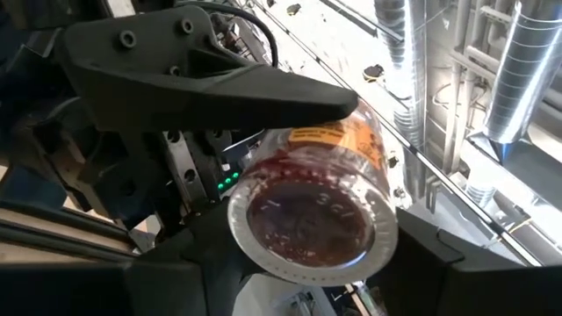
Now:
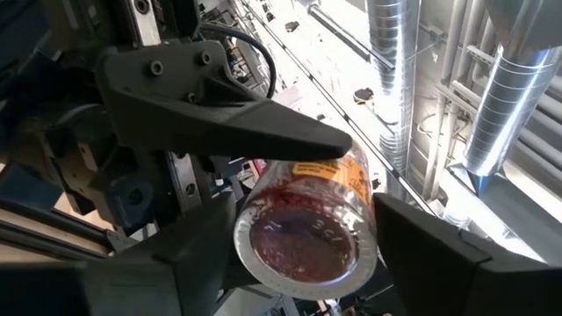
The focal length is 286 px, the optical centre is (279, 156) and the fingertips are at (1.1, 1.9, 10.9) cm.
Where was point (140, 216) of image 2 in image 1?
[137, 207]
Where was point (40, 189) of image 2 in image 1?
[51, 188]
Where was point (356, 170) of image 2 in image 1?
[366, 133]
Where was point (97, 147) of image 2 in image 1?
[82, 138]
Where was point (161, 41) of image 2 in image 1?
[135, 12]
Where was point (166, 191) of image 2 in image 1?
[166, 180]
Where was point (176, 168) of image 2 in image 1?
[171, 153]
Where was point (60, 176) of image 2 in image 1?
[56, 174]
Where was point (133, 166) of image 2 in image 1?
[122, 155]
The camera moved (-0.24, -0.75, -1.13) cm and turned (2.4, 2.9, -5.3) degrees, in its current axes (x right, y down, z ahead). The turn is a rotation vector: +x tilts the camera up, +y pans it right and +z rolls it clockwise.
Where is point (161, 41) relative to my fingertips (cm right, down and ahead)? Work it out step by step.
Match in image 1: (135, 12)
Lens distortion: small
Without the rotation = (135, 12) rotated by (-2.4, -2.9, 5.3) degrees = (133, 10)
Parallax in y = 10 - 41 = -31 px
Pixels from centre = 10 - 156 = -146 px
Depth = (focal length * move down - pixels from centre * move ahead) / parallax = (286 * (-0.75) - (-146) * (-1.13)) / (-31) = (-214.5 - 164.98) / (-31) = -379.48 / (-31) = 12.2 cm
Right of the camera = (x - centre x) * depth / focal length = (161 - 279) * 12.2 / 286 = -5.0 cm
Down from the camera = (y - centre y) * depth / focal length = (41 - 156) * 12.2 / 286 = -4.9 cm
From the fingertips = (right, down, depth) - fingertips = (-5.0, -4.9, 12.2) - (1.1, 1.9, 10.9) = (-6.1, -6.8, 1.3) cm
Between the fingers? no
